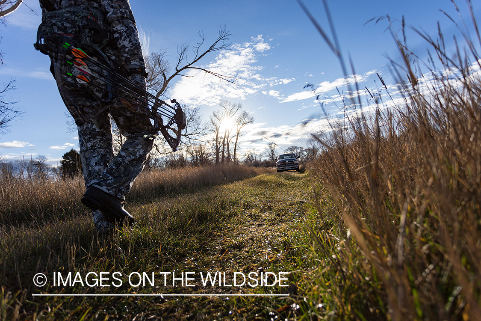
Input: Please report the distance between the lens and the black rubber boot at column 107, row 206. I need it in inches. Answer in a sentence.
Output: The range from the camera to the black rubber boot at column 107, row 206 is 45.4 inches.
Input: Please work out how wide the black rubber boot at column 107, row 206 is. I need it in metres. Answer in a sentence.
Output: The estimated width of the black rubber boot at column 107, row 206 is 0.097 metres.
